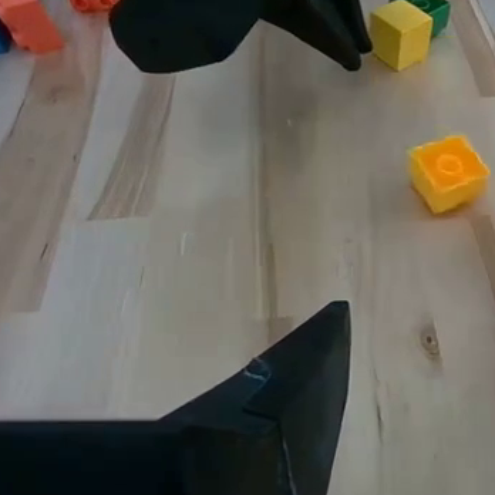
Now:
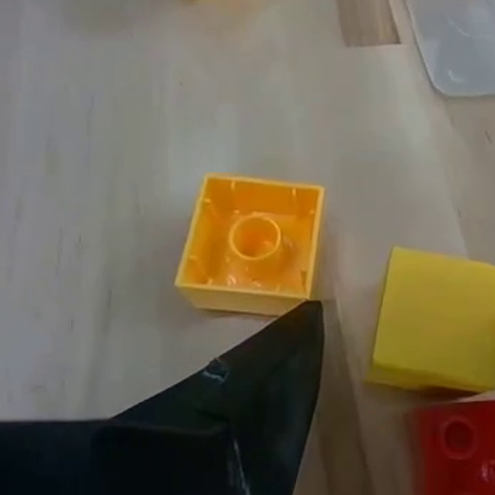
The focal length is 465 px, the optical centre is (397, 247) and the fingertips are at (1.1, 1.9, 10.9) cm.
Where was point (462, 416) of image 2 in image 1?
out of view
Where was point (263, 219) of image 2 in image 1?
[453, 158]
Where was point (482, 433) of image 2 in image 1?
out of view
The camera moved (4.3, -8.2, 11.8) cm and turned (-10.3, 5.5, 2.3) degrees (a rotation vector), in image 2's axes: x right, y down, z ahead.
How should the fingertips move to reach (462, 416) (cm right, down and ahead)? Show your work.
In image 1: out of view, so can't triangulate
Depth ≈ 10.8 cm
Right of the camera = (x - centre x) * depth / focal length = (462 - 397) * 10.8 / 465 = 1.5 cm
Down from the camera = (y - centre y) * depth / focal length = (416 - 247) * 10.8 / 465 = 3.9 cm
From the fingertips = (right, down, depth) - fingertips = (1.5, 3.9, 10.8) - (1.1, 1.9, 10.9) = (0.4, 2.0, -0.1) cm
Would closing now pinch that exact spot? no
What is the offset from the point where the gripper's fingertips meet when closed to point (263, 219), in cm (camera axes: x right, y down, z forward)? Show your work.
In image 1: (453, 158)
Lens distortion: small
Without the rotation = (453, 158) rotated by (10.3, -5.5, -2.3) degrees = (404, 67)
Shift in y = 67 - 219 = -152 px
Pixels from centre = 67 - 247 = -180 px
Depth = (focal length * move down - pixels from centre * move ahead) / shift = (465 * (-8.2) - (-180) * 11.8) / (-152) = (-3813 - (-2124)) / (-152) = -1689 / (-152) = 11.1 cm
Right of the camera = (x - centre x) * depth / focal length = (263 - 397) * 11.1 / 465 = -3.2 cm
Down from the camera = (y - centre y) * depth / focal length = (219 - 247) * 11.1 / 465 = -0.7 cm
From the fingertips = (right, down, depth) - fingertips = (-3.2, -0.7, 11.1) - (1.1, 1.9, 10.9) = (-4.3, -2.6, 0.2) cm
Would closing now pinch that exact spot? no
